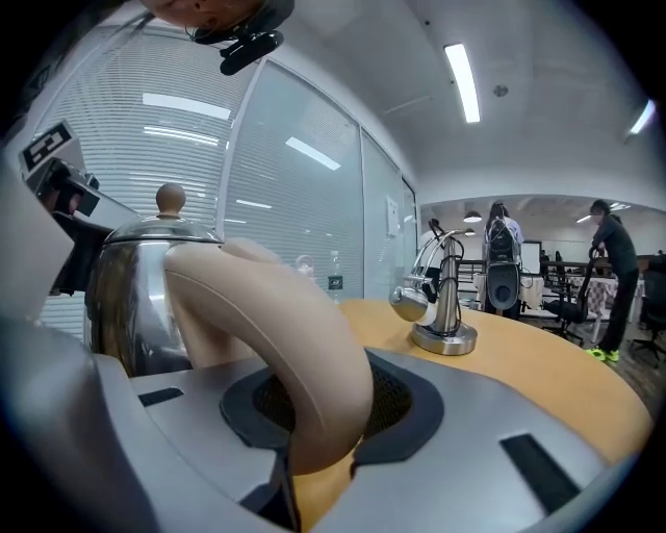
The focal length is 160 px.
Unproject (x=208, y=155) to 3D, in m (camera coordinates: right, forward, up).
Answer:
(-0.557, 0.499, 0.499)

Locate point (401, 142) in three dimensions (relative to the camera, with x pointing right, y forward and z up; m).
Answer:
(1.176, 2.198, 2.200)

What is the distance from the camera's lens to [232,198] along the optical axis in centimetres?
59.8

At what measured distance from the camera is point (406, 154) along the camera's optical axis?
2351 millimetres

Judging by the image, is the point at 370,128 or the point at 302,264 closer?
the point at 302,264

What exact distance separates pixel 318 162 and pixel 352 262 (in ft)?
2.533

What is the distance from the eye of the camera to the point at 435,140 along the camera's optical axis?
234.3 cm

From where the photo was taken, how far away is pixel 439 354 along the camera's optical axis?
0.248 metres

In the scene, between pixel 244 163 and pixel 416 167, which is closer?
pixel 244 163

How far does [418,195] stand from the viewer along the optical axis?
9.276 ft

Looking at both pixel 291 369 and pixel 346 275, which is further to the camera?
pixel 346 275

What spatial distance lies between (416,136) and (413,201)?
138.8 centimetres

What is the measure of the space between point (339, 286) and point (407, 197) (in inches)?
97.57

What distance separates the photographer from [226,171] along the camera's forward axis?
55.6 centimetres

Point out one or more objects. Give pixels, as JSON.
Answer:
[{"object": "handle", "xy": [281, 322]}]

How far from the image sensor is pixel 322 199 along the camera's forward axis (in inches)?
38.79

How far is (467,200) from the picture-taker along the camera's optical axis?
7.488 ft

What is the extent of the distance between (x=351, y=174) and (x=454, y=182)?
2580 mm
